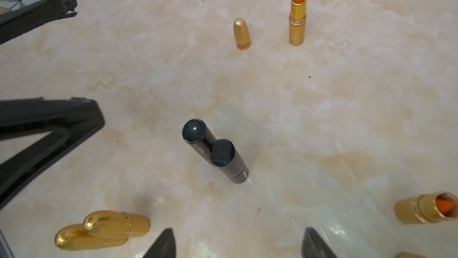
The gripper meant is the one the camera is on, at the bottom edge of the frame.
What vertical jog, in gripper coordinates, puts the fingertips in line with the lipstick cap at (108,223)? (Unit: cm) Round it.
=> It's 7 centimeters down in the gripper's frame.
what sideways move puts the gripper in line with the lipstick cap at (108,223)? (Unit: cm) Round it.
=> Roughly 10 centimeters to the left.
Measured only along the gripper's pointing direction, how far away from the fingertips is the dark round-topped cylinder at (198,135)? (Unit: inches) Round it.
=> Around 3 inches forward.
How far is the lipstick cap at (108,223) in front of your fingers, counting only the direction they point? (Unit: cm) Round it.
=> 6 centimeters more.
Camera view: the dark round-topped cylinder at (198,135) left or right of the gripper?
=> left
